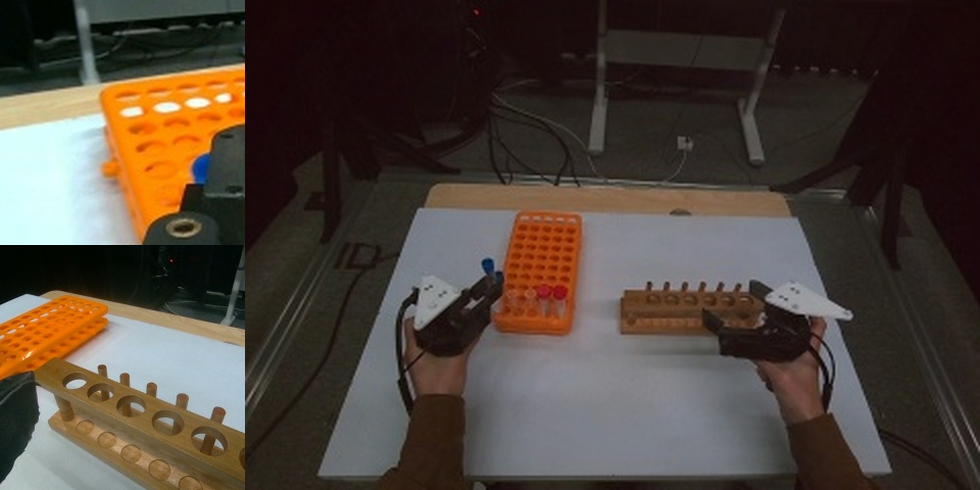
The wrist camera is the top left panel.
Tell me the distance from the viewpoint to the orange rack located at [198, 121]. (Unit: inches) 11.1 inches.
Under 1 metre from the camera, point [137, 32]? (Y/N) N.
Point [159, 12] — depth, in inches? 69.8 inches.
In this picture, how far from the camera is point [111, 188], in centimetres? 30.6 centimetres.
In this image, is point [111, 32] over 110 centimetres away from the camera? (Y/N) Y.
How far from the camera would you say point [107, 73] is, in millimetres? 1900 millimetres.
